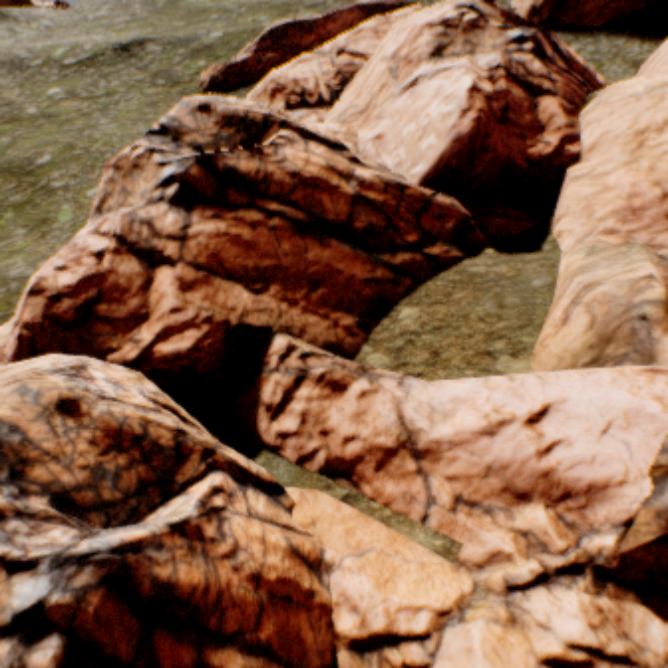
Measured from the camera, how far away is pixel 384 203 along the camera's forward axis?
2415 cm

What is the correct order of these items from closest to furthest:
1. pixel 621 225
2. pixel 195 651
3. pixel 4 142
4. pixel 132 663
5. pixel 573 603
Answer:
pixel 132 663 → pixel 195 651 → pixel 573 603 → pixel 621 225 → pixel 4 142

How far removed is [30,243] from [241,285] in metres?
16.7

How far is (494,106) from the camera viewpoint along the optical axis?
87.5 ft

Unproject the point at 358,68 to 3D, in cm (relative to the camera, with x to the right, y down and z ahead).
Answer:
(131, -1621, 4081)

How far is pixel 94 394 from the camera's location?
14170mm

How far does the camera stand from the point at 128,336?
1951 centimetres

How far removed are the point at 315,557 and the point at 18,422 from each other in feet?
23.5

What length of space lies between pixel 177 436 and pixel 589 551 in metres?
9.21

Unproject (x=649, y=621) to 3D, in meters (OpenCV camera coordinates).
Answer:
(6.09, 5.65, 12.60)

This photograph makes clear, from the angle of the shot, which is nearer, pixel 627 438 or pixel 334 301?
pixel 627 438

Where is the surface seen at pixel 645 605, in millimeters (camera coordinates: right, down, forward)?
(6108, 5426, 12819)

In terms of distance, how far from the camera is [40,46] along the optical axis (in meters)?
57.8

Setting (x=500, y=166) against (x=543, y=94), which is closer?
(x=500, y=166)

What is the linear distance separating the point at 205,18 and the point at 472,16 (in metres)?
37.6

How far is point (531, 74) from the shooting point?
29.2 meters

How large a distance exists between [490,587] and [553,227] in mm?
16006

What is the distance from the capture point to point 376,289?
22.6 metres

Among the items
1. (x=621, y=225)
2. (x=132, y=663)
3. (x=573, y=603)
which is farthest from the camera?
(x=621, y=225)

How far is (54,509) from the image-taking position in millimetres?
11812

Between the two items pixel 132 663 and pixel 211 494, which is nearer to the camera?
pixel 132 663

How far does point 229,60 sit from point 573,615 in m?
48.9

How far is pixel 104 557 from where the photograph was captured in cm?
1021
